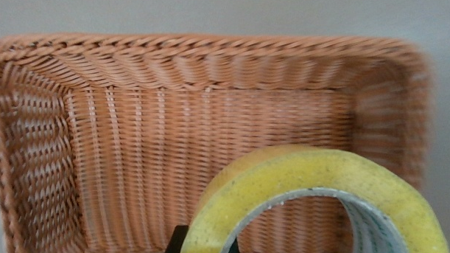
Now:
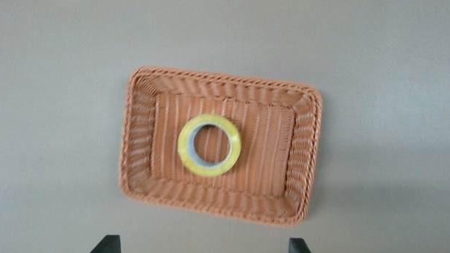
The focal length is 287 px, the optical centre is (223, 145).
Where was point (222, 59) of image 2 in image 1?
[189, 2]
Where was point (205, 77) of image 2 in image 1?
[157, 46]
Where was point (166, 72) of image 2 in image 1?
[63, 45]
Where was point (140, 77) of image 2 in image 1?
[6, 61]
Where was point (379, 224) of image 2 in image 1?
out of view
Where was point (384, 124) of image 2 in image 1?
out of view
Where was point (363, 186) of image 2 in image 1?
out of view
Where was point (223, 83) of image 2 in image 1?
[202, 56]
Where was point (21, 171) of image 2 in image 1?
out of view
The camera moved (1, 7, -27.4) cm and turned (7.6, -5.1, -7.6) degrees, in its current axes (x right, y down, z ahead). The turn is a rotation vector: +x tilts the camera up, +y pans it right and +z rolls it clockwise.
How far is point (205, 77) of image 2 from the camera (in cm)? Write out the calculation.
Match in image 1: (157, 46)
Lens distortion: small
Corrected for the turn = (157, 46) rotated by (-7.6, 5.1, 7.6) degrees = (196, 82)
Shift in x = 196 - 205 = -9 px, too small to triangulate
Depth: about 50.1 cm
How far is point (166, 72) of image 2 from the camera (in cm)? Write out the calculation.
Match in image 1: (63, 45)
Lens distortion: small
Corrected for the turn = (63, 45) rotated by (-7.6, 5.1, 7.6) degrees = (111, 72)
Shift in x = 111 - 166 = -55 px
Pixels from centre = 111 - 223 = -112 px
Depth = (focal length * move right - pixels from centre * move ahead) / shift = (287 * 1 - (-112) * (-27.4)) / (-55) = (287 - 3068.8) / (-55) = -2781.8 / (-55) = 50.6 cm
